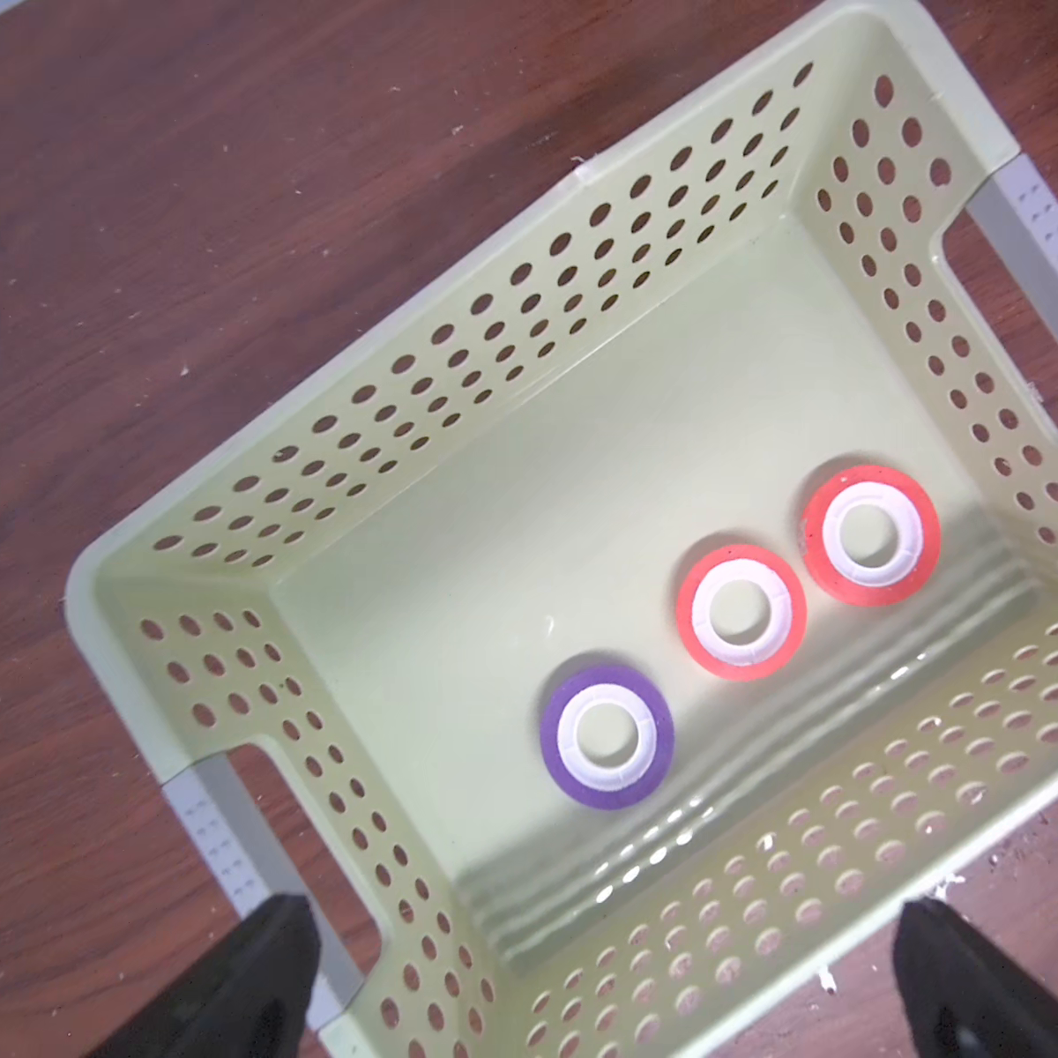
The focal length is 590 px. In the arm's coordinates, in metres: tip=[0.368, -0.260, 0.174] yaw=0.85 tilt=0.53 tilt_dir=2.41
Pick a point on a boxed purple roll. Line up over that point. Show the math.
Boxed purple roll: pixel (606, 737)
Going straight down, the gripper lands at: (608, 726)
Offset right in the picture ≈ -0.001 m
Offset up in the picture ≈ -0.003 m
Picture right, in the arm's axes = (cos(yaw), sin(yaw)) = (cos(0.85), sin(0.85)) = (0.660, 0.751)
Picture up, in the arm's axes = (-sin(yaw), cos(yaw)) = (-0.751, 0.660)
Move = offset right × picture right + offset up × picture up = -0.001 × (0.660, 0.751) + (-0.003) × (-0.751, 0.660) = (0.002, -0.003) m
New position = tip + move = (0.368, -0.260) + (0.002, -0.003) = (0.370, -0.263) m
Length of the move = √(0.002² + (-0.003)²) = 0.004 m
Already lined up (within 0.02 m)? 0.004 < 0.02, so yes
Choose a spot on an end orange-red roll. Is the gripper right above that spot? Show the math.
End orange-red roll: pixel (870, 536)
Going straight down, the gripper lands at: (608, 726)
Offset right in the picture ≈ 0.110 m
Offset up in the picture ≈ 0.074 m
Picture right, in the arm's axes = (cos(yaw), sin(yaw)) = (cos(0.85), sin(0.85)) = (0.660, 0.751)
Picture up, in the arm's axes = (-sin(yaw), cos(yaw)) = (-0.751, 0.660)
Move = offset right × picture right + offset up × picture up = 0.110 × (0.660, 0.751) + 0.074 × (-0.751, 0.660) = (0.017, 0.131) m
New position = tip + move = (0.368, -0.260) + (0.017, 0.131) = (0.385, -0.129) m
Length of the move = √(0.017² + 0.131²) = 0.132 m
Lined up (within 0.02 m)? 0.132 ≥ 0.02, so no
